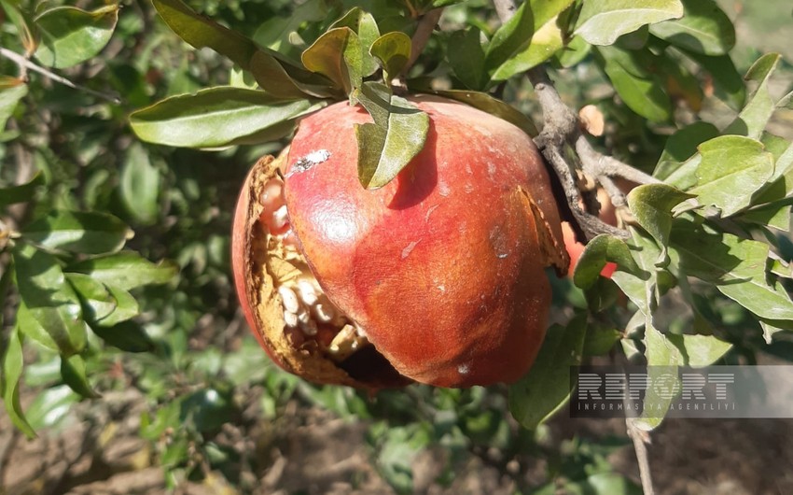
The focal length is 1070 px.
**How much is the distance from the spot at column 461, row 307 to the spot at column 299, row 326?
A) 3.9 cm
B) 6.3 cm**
B

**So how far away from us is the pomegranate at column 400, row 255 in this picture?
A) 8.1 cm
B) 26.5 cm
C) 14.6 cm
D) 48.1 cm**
B

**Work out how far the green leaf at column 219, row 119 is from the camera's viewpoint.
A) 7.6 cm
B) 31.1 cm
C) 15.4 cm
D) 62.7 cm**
B

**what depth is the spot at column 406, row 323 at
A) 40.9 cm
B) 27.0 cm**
B

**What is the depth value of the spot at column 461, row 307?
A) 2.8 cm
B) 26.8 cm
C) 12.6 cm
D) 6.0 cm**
B

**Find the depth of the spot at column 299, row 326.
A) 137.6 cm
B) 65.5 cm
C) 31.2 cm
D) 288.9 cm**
C

